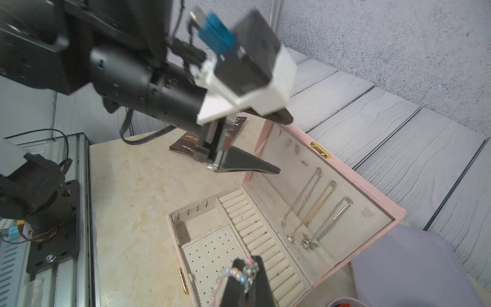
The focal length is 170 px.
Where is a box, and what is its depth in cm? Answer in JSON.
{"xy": [225, 227], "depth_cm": 33.3}
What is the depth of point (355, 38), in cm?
47.8
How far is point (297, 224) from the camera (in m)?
0.311
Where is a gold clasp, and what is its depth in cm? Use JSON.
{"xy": [314, 144], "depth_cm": 25.8}
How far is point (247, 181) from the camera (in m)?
0.405
